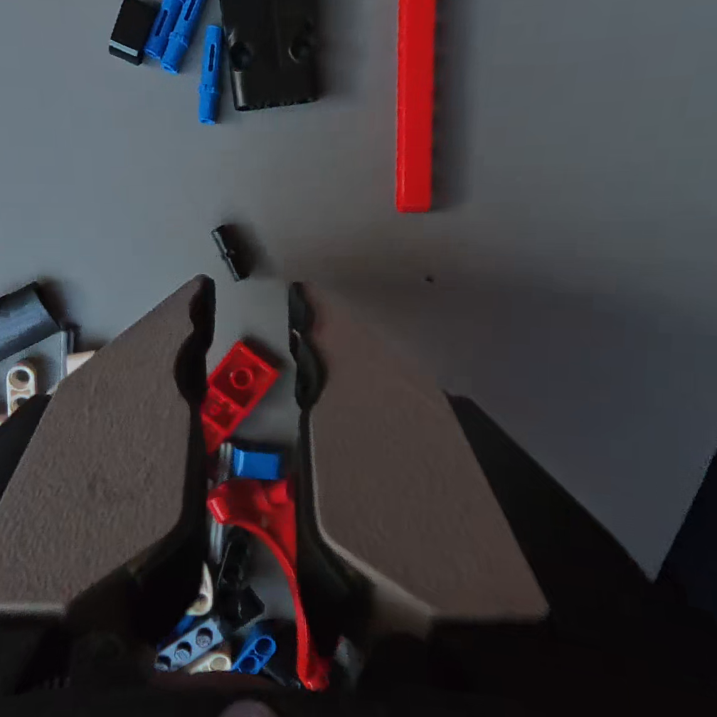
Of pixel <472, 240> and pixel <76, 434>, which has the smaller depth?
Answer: Pixel <76, 434>.
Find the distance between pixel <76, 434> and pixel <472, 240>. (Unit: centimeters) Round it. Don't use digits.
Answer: Thirteen centimetres.
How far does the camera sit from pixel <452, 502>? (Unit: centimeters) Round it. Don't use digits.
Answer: Eight centimetres.
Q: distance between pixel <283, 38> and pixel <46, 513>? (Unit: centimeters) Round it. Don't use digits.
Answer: Thirteen centimetres.
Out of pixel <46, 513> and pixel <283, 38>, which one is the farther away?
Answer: Pixel <283, 38>.
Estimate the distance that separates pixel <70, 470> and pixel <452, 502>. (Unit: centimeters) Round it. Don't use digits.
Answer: Five centimetres.
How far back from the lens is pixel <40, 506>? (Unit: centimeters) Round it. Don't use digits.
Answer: Seven centimetres.
